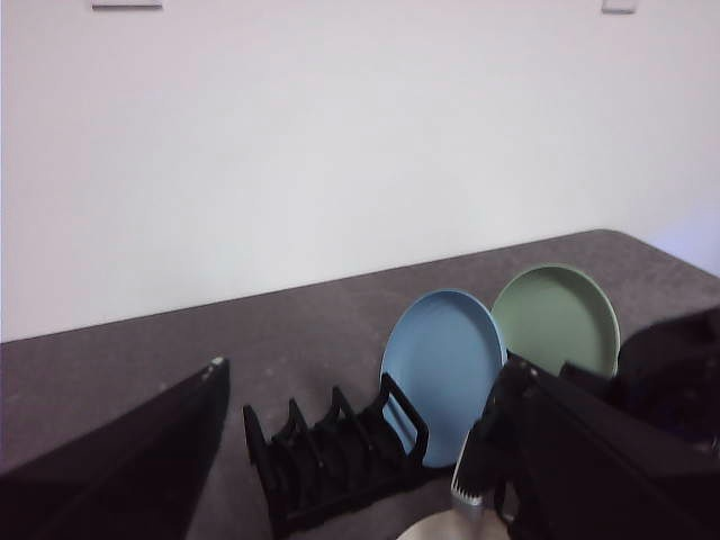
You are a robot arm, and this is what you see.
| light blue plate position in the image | x=444, y=372 |
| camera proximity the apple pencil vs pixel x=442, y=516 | not in view |
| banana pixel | not in the image |
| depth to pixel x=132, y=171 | 30.1 in |
